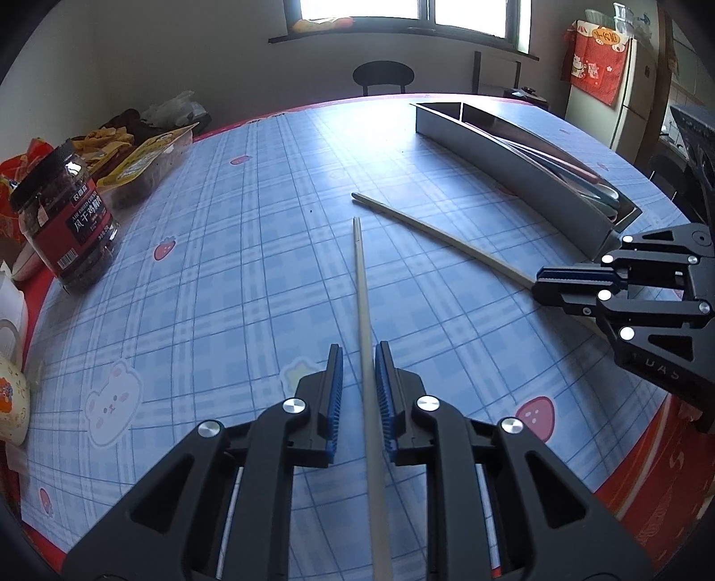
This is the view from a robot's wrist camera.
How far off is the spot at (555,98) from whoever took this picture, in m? 1.226 meters.
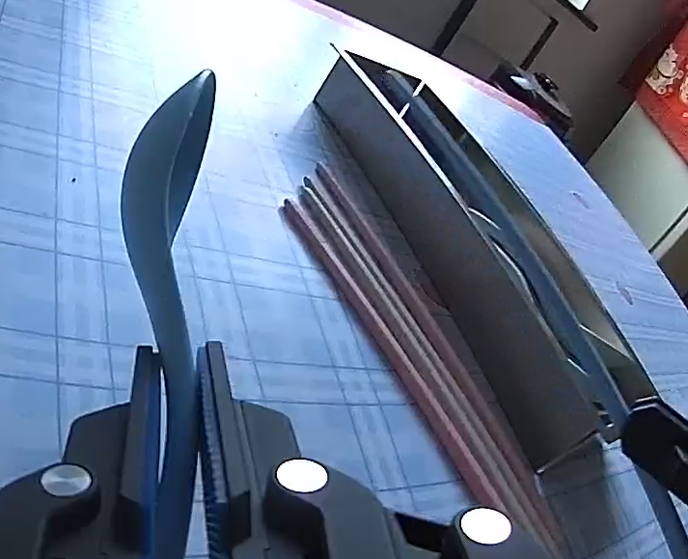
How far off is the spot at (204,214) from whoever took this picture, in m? 0.236 meters.
